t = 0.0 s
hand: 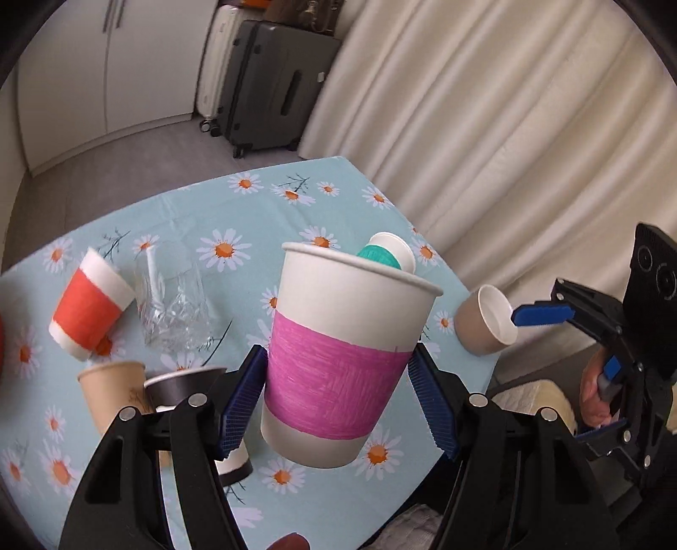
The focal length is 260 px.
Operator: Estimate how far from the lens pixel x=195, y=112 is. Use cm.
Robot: 108.8
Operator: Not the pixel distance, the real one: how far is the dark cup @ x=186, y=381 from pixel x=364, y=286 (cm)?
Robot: 14.7
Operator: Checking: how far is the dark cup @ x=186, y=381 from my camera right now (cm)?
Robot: 15.0
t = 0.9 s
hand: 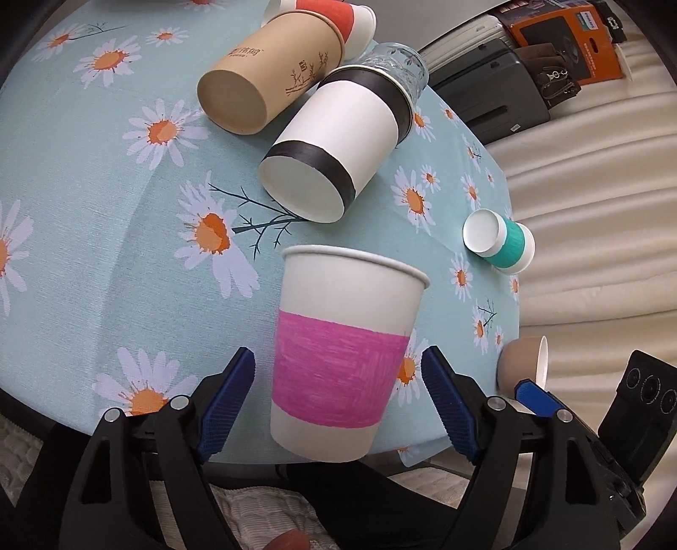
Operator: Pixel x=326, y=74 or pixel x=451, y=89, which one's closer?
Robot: pixel x=326, y=74
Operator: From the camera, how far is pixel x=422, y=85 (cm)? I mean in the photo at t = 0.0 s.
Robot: 69.4
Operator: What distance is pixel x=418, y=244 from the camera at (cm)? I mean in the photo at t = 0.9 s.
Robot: 23.1
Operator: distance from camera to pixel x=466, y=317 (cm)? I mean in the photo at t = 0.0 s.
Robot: 34.0
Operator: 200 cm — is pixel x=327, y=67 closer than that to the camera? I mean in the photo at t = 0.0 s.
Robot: Yes
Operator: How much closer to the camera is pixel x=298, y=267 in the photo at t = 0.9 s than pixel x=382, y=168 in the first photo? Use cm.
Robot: 87.8
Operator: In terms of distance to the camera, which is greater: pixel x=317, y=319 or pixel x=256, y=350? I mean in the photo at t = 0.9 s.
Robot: pixel x=256, y=350
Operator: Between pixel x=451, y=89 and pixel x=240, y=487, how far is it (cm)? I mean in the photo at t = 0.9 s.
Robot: 147.5
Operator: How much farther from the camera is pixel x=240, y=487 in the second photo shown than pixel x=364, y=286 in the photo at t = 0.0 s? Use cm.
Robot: 29.8
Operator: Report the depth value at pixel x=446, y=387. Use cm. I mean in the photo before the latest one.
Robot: 8.0
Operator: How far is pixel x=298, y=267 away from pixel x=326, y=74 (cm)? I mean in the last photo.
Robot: 14.2
